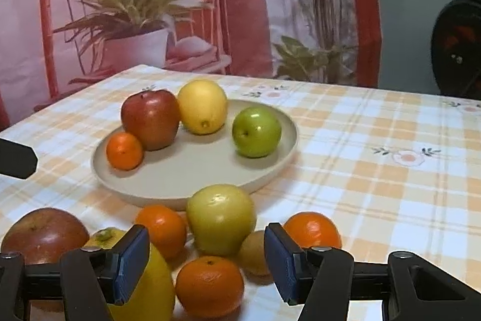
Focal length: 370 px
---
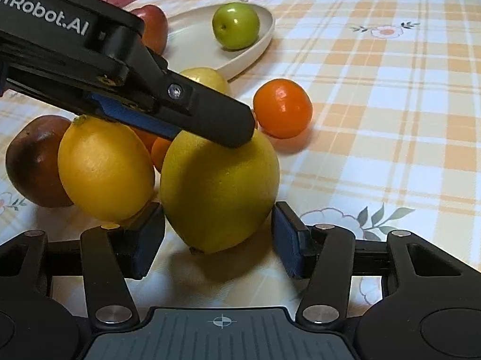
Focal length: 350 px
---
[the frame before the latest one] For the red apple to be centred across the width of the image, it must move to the right.
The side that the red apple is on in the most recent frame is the left.
